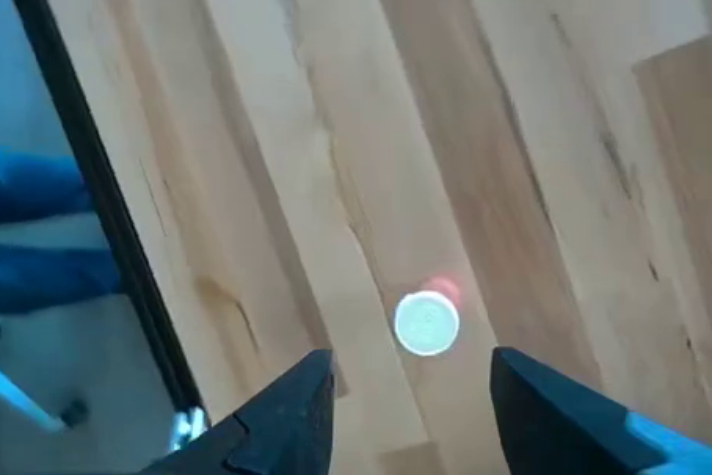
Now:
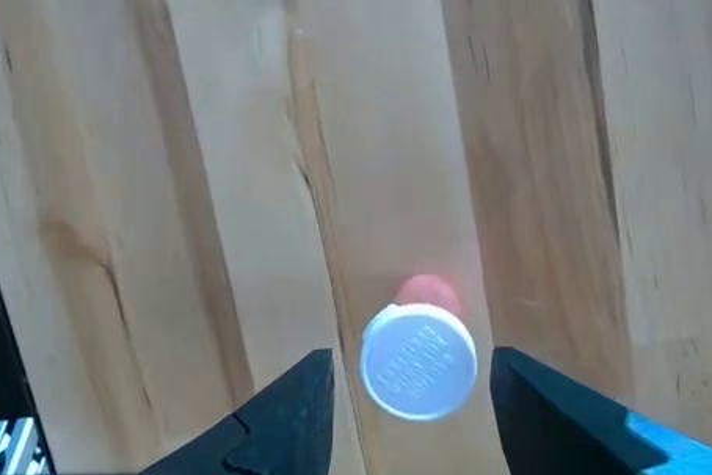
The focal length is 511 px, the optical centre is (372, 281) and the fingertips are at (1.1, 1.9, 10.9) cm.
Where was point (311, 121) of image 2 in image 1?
[351, 194]
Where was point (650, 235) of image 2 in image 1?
[574, 230]
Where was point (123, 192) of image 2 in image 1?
[243, 256]
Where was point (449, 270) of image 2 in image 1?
[451, 272]
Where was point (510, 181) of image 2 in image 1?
[479, 211]
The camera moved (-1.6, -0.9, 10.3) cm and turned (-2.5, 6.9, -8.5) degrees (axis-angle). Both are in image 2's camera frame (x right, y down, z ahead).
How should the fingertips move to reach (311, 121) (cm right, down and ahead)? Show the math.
In image 1: (351, 194)
Lens distortion: small
With the camera's turn undone = (351, 194) rotated by (2.5, -6.9, 8.5) degrees = (304, 163)
Parallax in y = 163 - 121 = 42 px
Pixels from centre = 163 - 281 = -118 px
Depth = (focal length * move down - pixels from centre * move ahead) / parallax = (511 * (-0.9) - (-118) * 10.3) / 42 = (-459.9 - (-1215.4)) / 42 = 755.5 / 42 = 18.0 cm
Right of the camera = (x - centre x) * depth / focal length = (311 - 372) * 18.0 / 511 = -2.1 cm
Down from the camera = (y - centre y) * depth / focal length = (121 - 281) * 18.0 / 511 = -5.6 cm
From the fingertips = (right, down, depth) - fingertips = (-2.1, -5.6, 18.0) - (1.1, 1.9, 10.9) = (-3.2, -7.5, 7.1) cm
Between the fingers? no
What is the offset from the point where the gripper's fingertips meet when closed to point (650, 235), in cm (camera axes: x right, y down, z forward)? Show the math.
In image 1: (574, 230)
Lens distortion: small
With the camera's turn undone = (574, 230) rotated by (2.5, -6.9, 8.5) degrees = (513, 235)
Parallax in x = 513 - 650 = -137 px
Pixels from centre = 513 - 372 = 141 px
Depth = (focal length * move right - pixels from centre * move ahead) / parallax = (511 * (-1.6) - 141 * 10.3) / (-137) = (-817.6 - 1452.3) / (-137) = -2269.9 / (-137) = 16.6 cm
Right of the camera = (x - centre x) * depth / focal length = (650 - 372) * 16.6 / 511 = 9.0 cm
Down from the camera = (y - centre y) * depth / focal length = (235 - 281) * 16.6 / 511 = -1.5 cm
From the fingertips = (right, down, depth) - fingertips = (9.0, -1.5, 16.6) - (1.1, 1.9, 10.9) = (7.9, -3.4, 5.7) cm
Between the fingers? no
